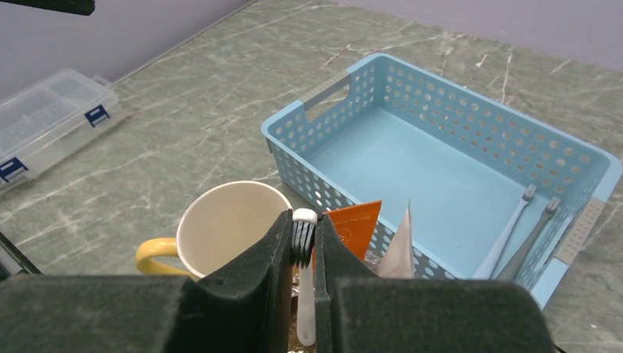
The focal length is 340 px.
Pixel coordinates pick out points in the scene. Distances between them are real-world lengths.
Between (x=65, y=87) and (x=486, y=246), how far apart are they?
0.610m

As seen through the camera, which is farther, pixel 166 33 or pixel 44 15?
pixel 166 33

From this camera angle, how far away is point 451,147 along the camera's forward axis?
1.435 feet

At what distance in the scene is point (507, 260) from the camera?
0.333m

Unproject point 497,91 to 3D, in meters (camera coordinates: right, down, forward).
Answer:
(0.286, -0.130, 0.513)

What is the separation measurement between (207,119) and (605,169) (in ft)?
1.574

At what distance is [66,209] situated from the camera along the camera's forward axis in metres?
0.414

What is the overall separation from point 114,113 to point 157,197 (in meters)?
0.177

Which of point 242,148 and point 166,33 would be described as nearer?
point 242,148

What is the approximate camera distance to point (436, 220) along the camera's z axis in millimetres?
370

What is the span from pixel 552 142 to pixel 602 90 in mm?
269

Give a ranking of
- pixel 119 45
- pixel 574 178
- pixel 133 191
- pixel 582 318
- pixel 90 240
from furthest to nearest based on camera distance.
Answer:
1. pixel 119 45
2. pixel 133 191
3. pixel 90 240
4. pixel 574 178
5. pixel 582 318

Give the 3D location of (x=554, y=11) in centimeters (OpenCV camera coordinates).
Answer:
(39.2, -26.5, 53.1)

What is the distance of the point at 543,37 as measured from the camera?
0.564 metres

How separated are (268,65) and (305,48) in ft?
0.266

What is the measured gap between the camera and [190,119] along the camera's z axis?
20.03 inches

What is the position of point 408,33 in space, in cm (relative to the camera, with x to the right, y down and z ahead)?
(18.5, -27.0, 63.6)

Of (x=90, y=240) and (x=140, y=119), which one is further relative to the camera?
(x=140, y=119)

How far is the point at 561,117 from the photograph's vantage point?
0.466 metres

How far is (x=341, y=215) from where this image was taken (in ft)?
0.561

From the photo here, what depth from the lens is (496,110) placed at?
367 mm

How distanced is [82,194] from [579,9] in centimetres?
76.3

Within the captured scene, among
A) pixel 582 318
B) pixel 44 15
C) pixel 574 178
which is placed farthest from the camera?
pixel 44 15
